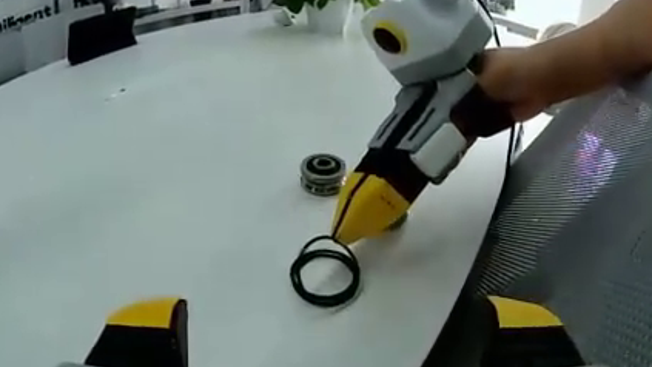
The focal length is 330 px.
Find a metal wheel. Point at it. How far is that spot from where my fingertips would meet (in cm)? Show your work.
Where the fingertips would meet: pixel (354, 306), depth ≈ 11.6 cm
Metal wheel: pixel (322, 175), depth ≈ 28.0 cm
Forward = object depth − fingertip depth = 28.0 − 11.6 = 16.4 cm
Right of the fingertips ≈ -2.3 cm
Down from the fingertips ≈ -4.0 cm
Straight-line distance = √(forward² + right² + down²) = √(16.4² + (-2.3)² + (-4.0)²) = 17.0 cm
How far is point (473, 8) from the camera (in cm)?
18.6
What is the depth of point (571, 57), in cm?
19.6
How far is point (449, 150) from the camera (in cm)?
18.5
